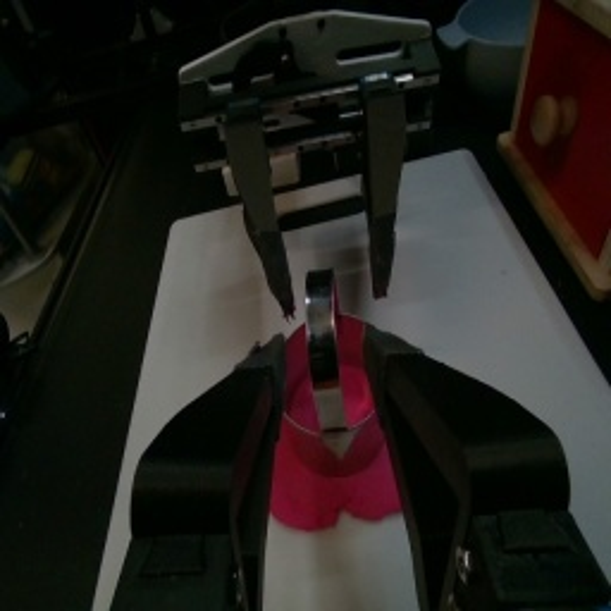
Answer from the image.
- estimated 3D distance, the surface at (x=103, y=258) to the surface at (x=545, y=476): 37.1 centimeters
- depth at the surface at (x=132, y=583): 6.6 centimeters
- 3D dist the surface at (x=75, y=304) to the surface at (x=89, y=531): 17.1 centimeters
